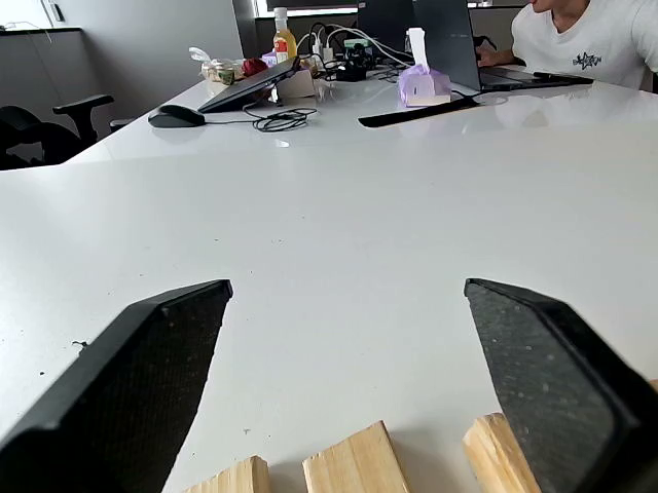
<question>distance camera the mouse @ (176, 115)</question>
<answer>about 0.586 metres</answer>
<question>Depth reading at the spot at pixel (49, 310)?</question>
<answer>about 0.212 metres</answer>
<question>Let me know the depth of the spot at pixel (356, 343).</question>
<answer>about 0.183 metres</answer>
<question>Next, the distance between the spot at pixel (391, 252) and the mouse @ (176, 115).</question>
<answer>about 0.552 metres</answer>
